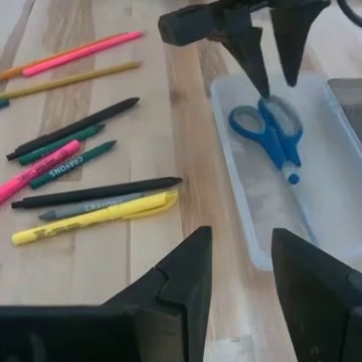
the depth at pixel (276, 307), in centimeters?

24.9 centimeters.

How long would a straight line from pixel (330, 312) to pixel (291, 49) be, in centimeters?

28.9 centimeters.

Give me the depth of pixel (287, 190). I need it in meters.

0.308 meters.

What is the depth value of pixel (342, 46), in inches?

18.8 inches.

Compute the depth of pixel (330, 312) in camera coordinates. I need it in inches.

2.4 inches.

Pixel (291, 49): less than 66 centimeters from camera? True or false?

True.

